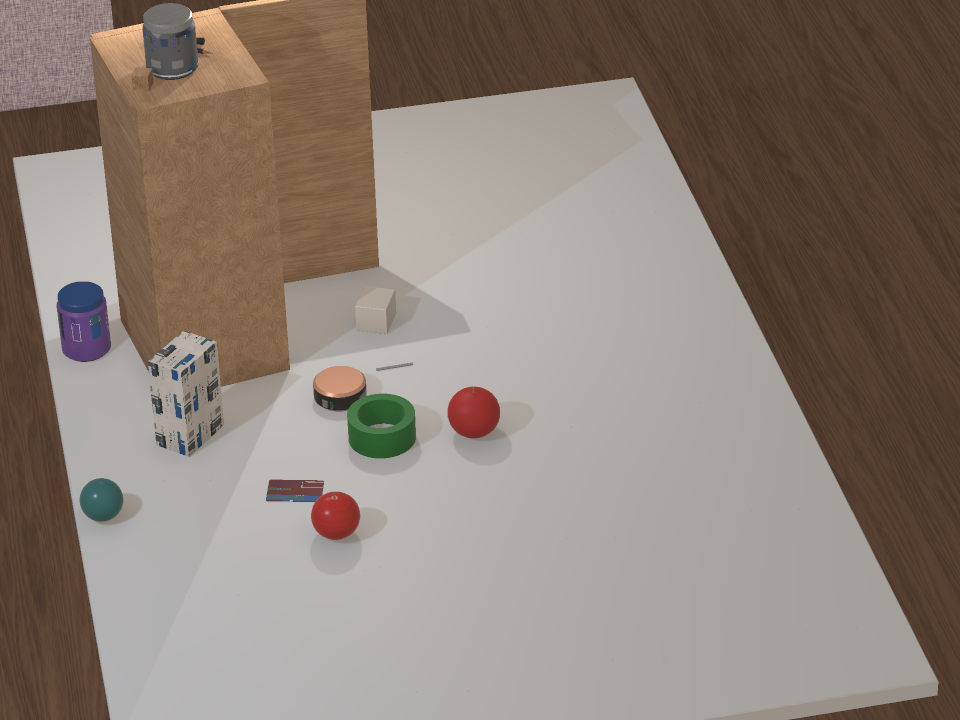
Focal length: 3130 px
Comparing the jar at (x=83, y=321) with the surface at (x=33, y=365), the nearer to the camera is the jar at (x=83, y=321).
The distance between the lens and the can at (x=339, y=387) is 16.4 feet.
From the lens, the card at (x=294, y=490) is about 15.9 feet away.
